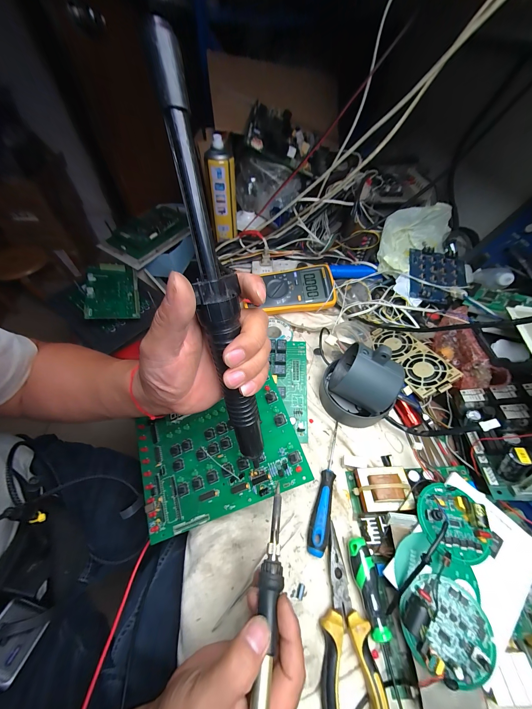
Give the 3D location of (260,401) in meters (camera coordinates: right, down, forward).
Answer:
(-0.006, 0.061, 0.312)

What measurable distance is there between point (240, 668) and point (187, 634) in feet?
0.417

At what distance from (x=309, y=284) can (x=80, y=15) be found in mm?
932

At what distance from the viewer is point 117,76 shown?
31.01 inches

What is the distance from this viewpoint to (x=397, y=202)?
534 mm

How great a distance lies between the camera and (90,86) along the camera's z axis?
903 mm

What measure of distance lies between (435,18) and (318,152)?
0.365 meters

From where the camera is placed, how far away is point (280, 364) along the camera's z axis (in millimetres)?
383

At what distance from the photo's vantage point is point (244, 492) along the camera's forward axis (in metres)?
0.283

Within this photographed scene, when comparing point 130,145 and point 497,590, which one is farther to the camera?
point 130,145

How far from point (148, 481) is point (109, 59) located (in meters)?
1.159

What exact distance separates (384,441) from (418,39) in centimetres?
59.1

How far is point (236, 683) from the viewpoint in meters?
0.160

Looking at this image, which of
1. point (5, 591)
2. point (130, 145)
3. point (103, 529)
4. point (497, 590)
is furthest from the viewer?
point (130, 145)

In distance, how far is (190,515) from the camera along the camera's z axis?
29.5 cm

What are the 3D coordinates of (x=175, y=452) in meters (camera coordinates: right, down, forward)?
(-0.120, 0.132, 0.327)

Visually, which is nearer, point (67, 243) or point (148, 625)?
point (148, 625)

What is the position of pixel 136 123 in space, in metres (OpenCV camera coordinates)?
(-0.525, -0.938, 1.015)

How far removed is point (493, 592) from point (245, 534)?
249mm

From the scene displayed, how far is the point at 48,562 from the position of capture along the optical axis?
29.0 centimetres

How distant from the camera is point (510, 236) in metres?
0.457

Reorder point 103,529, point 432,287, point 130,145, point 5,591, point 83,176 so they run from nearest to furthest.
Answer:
point 5,591 → point 103,529 → point 432,287 → point 130,145 → point 83,176

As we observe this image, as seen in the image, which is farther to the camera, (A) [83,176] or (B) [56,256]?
(A) [83,176]
